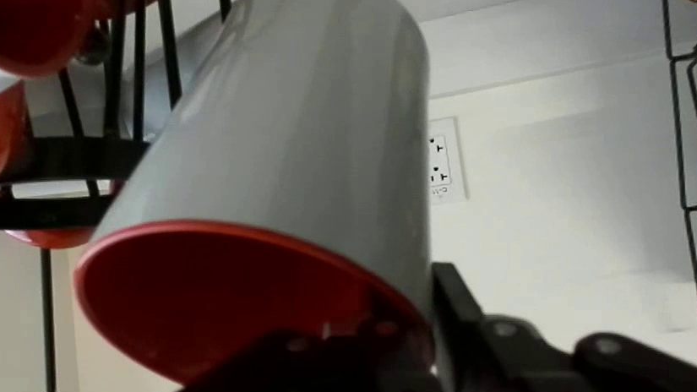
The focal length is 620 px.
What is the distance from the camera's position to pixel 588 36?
0.816 m

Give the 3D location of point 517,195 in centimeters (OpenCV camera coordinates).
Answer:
(21.2, 0.1, 81.1)

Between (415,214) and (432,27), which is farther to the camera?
(432,27)

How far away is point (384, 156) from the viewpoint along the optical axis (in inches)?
5.96

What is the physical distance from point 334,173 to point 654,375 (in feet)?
0.236

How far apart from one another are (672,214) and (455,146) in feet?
0.881

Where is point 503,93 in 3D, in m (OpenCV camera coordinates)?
(0.195, -0.130, 0.823)

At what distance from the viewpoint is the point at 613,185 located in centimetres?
79.8

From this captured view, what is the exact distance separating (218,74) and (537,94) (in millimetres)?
714

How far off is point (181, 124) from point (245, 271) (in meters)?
0.066

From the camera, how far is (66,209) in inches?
10.82

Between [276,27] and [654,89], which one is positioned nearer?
[276,27]

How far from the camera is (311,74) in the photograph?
0.158 m

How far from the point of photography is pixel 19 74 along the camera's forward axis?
0.145 m

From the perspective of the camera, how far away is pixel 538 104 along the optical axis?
81.7 cm

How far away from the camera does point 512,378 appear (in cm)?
10.7

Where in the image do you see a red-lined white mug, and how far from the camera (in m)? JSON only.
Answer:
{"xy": [299, 134], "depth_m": 0.141}

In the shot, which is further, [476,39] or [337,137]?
[476,39]
